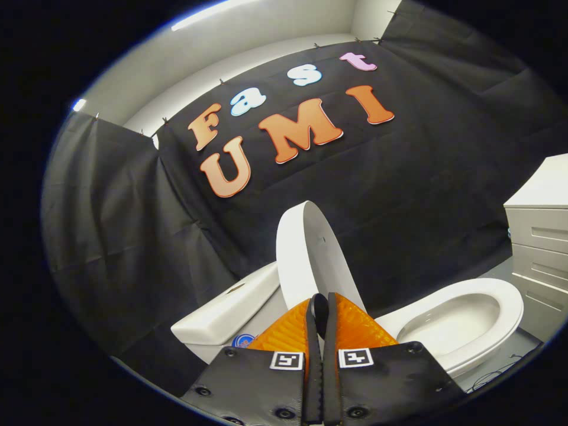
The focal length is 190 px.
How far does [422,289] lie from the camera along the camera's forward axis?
2.803ft

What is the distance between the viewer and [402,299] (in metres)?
0.892

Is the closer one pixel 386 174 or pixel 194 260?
pixel 386 174

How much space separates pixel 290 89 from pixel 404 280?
144.2 centimetres

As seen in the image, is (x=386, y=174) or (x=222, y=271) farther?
(x=222, y=271)

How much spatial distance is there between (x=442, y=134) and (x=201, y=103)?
1.573 m

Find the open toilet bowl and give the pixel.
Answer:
(458, 322)

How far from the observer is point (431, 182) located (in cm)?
78.5

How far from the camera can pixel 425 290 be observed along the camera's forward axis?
33.45 inches

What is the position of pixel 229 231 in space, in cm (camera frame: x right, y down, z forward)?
(-33.1, 11.9, 112.8)

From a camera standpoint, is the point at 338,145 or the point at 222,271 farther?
the point at 222,271

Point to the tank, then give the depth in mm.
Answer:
(227, 310), 286 mm

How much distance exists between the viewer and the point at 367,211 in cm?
88.9

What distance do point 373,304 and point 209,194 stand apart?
4.073ft

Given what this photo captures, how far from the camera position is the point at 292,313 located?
112 millimetres

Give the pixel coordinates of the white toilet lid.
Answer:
[307,254]

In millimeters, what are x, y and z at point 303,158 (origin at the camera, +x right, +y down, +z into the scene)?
(91, -317, 942)

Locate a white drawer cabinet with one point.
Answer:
(555,248)

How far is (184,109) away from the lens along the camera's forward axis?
1136 mm

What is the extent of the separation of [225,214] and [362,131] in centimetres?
91.9

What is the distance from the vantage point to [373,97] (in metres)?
0.819
